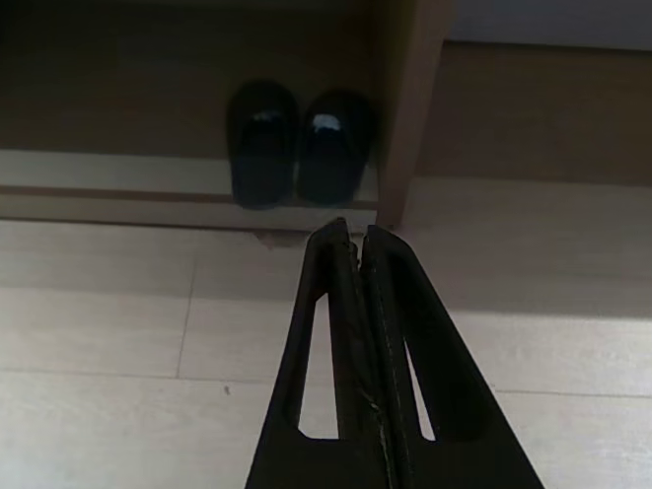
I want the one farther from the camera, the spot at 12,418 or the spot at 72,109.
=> The spot at 72,109
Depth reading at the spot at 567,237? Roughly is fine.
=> Approx. 99 centimetres
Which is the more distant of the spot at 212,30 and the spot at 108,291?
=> The spot at 212,30
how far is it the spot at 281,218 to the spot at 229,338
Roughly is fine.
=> Approx. 20 centimetres
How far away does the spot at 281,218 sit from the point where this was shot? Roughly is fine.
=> Approx. 93 centimetres
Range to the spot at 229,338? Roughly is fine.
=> Approx. 84 centimetres
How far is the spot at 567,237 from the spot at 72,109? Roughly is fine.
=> Approx. 80 centimetres
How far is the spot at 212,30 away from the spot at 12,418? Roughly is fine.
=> Approx. 74 centimetres
